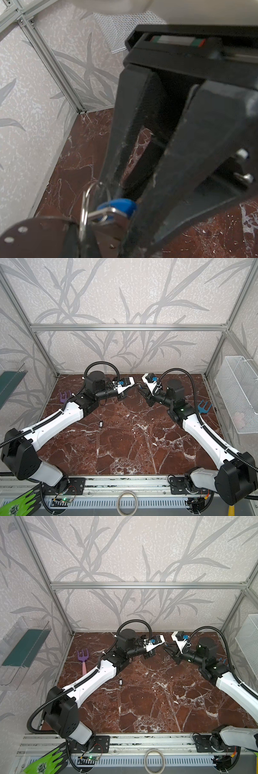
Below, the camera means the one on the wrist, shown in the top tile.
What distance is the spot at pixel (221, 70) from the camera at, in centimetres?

Somewhere near 9.0 cm.

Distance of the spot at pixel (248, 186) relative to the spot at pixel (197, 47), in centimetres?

About 6.5 cm apart.

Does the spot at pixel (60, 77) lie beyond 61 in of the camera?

nope

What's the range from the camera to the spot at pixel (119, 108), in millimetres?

The depth is 115 mm.

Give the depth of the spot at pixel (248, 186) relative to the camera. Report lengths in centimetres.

Somewhere near 11.6 cm.

